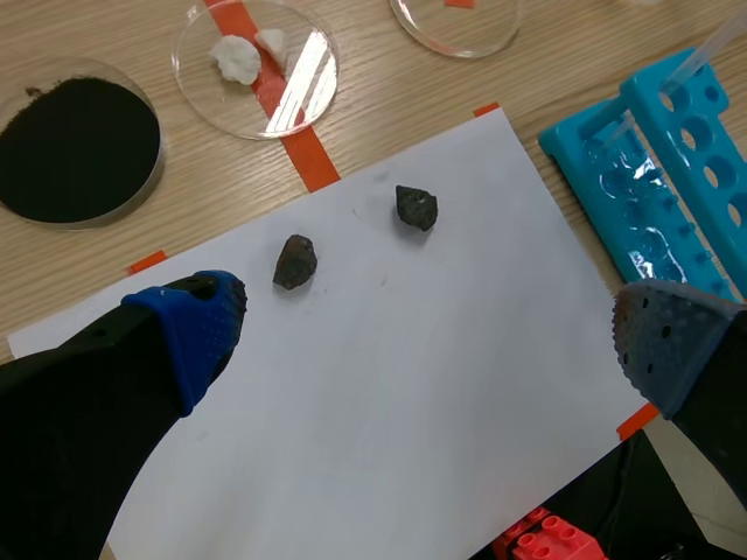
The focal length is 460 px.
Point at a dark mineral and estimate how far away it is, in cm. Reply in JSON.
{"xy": [297, 263], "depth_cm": 22.7}
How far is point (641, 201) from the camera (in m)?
0.282
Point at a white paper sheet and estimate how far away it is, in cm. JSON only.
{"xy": [403, 401], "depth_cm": 24.4}
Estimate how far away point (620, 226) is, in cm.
27.7
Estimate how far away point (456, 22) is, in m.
0.292
